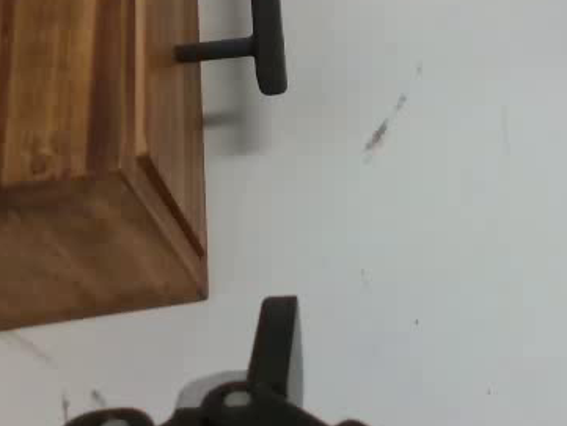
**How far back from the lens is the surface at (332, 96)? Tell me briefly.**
54.2 cm from the camera.

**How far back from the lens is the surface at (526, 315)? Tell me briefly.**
46.2 cm from the camera.

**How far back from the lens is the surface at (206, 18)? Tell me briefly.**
58.4 cm from the camera.

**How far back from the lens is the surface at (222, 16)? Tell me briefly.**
58.2 cm from the camera.

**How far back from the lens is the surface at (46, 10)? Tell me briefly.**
42.4 cm from the camera.

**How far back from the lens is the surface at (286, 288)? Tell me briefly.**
49.0 cm from the camera.

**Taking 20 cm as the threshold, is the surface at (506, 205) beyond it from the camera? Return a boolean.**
True

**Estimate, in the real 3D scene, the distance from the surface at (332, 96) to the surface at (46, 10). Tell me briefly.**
Best guess: 17.8 cm.

